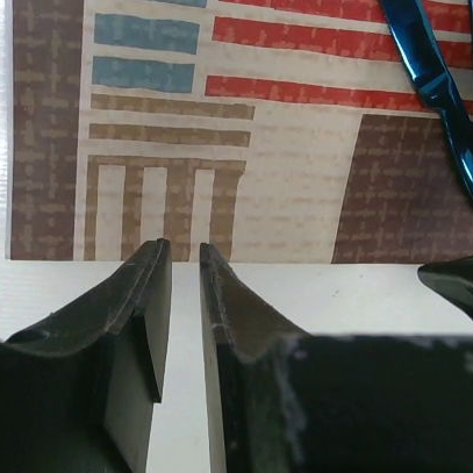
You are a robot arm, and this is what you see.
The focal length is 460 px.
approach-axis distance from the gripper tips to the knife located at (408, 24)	12.2 cm.
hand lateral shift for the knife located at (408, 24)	10.6 cm right.
